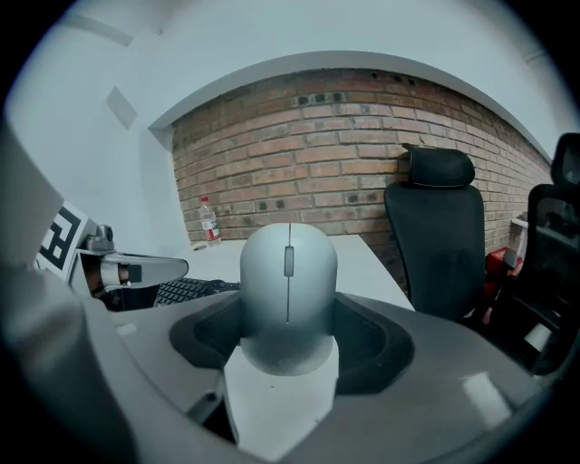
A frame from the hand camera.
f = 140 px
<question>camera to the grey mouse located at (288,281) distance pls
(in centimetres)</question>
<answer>7.4 cm.</answer>
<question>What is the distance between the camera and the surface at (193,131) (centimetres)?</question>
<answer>52.0 cm.</answer>
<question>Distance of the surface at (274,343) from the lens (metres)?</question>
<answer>0.068 m.</answer>
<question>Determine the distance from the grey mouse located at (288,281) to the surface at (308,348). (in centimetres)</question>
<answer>4.8 cm.</answer>
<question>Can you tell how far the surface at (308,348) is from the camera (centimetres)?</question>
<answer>7.1 cm.</answer>
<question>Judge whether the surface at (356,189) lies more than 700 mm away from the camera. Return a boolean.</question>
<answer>False</answer>
